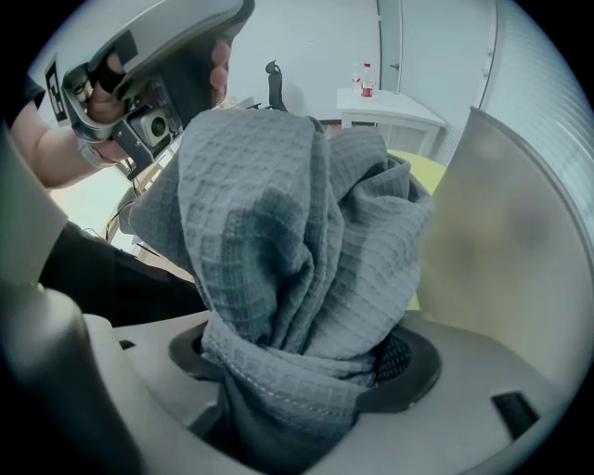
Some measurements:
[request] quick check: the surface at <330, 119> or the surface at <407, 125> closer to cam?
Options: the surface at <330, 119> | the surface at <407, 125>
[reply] the surface at <407, 125>
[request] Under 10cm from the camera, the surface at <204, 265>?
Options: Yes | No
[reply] Yes
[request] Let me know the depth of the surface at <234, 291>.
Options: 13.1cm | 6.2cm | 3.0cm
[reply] 6.2cm
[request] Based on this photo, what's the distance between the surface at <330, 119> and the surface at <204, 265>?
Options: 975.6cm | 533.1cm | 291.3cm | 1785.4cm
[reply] 291.3cm
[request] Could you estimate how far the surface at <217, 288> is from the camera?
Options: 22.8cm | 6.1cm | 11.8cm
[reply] 6.1cm
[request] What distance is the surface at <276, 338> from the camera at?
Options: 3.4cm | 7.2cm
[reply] 7.2cm
